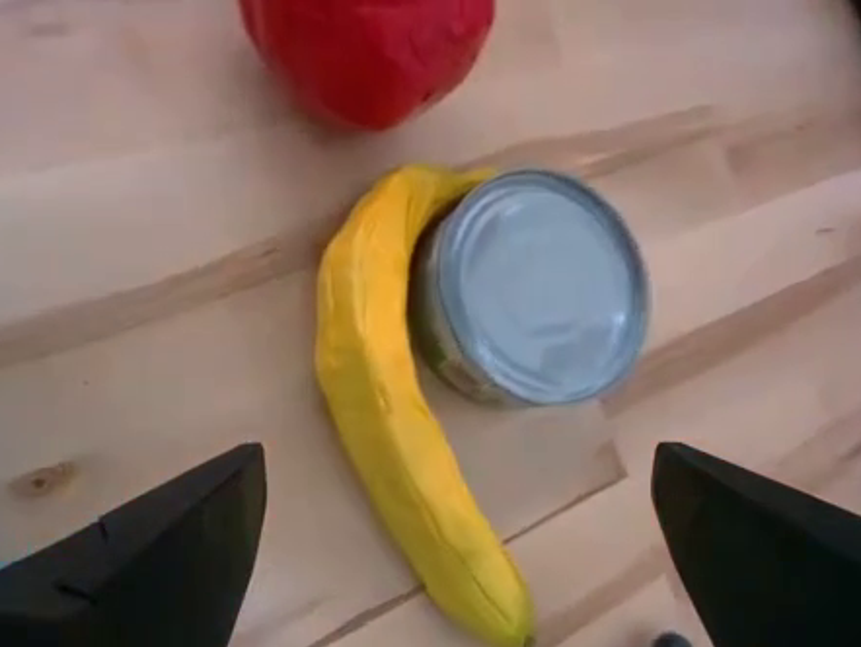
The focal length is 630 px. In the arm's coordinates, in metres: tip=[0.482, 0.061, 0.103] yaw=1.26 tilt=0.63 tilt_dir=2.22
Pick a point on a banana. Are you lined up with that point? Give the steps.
Banana: at (390, 431)
Spot straight below the gripper: (307, 461)
Gap right in the image ≈ 0.017 m
Gap up in the image ≈ 0.009 m
Image right, in the arm's axes = (cos(yaw), sin(yaw)) = (cos(1.26), sin(1.26)) = (0.306, 0.952)
Image up, in the arm's axes = (-sin(yaw), cos(yaw)) = (-0.952, 0.306)
Move = gap right × image right + gap up × image up = 0.017 × (0.306, 0.952) + 0.009 × (-0.952, 0.306) = (-0.003, 0.019) m
New position = tip + move = (0.482, 0.061) + (-0.003, 0.019) = (0.479, 0.080) m
Distance to move = √((-0.003)² + 0.019²) = 0.019 m
Lined up (within 0.02 m)? 0.019 < 0.02, so yes
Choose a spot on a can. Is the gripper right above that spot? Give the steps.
Can: at (528, 279)
Spot straight below the gripper: (307, 461)
Gap right in the image ≈ 0.070 m
Gap up in the image ≈ 0.062 m
Image right, in the arm's axes = (cos(yaw), sin(yaw)) = (cos(1.26), sin(1.26)) = (0.306, 0.952)
Image up, in the arm's axes = (-sin(yaw), cos(yaw)) = (-0.952, 0.306)
Move = gap right × image right + gap up × image up = 0.070 × (0.306, 0.952) + 0.062 × (-0.952, 0.306) = (-0.038, 0.086) m
New position = tip + move = (0.482, 0.061) + (-0.038, 0.086) = (0.444, 0.147) m
Distance to move = √((-0.038)² + 0.086²) = 0.094 m
Lined up (within 0.02 m)? 0.094 ≥ 0.02, so no
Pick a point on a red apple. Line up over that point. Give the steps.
Red apple: at (369, 57)
Spot straight below the gripper: (307, 461)
Gap right in the image ≈ 0.001 m
Gap up in the image ≈ 0.114 m
Image right, in the arm's axes = (cos(yaw), sin(yaw)) = (cos(1.26), sin(1.26)) = (0.306, 0.952)
Image up, in the arm's axes = (-sin(yaw), cos(yaw)) = (-0.952, 0.306)
Move = gap right × image right + gap up × image up = 0.001 × (0.306, 0.952) + 0.114 × (-0.952, 0.306) = (-0.108, 0.036) m
New position = tip + move = (0.482, 0.061) + (-0.108, 0.036) = (0.374, 0.097) m
Distance to move = √((-0.108)² + 0.036²) = 0.114 m
Lined up already (within 0.02 m)? 0.114 ≥ 0.02, so no
